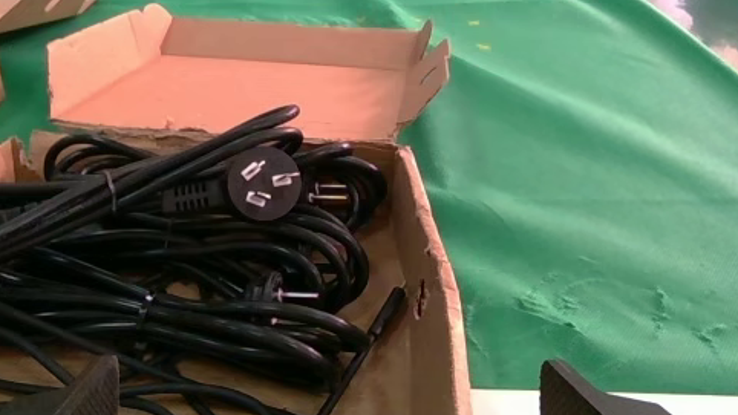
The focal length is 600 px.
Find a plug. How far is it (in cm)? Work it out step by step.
Location: (264, 176)
Opposite edges: (263, 147), (263, 221)
Span in the image = 221 − 147 = 74 px
Real span ≈ 3.6 cm
Depth = focal length × real span ÷ span in the image = 600 × 3.6 ÷ 74 = 29.2 cm
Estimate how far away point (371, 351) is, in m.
0.28
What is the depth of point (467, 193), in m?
0.39
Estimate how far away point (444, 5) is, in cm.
63.6
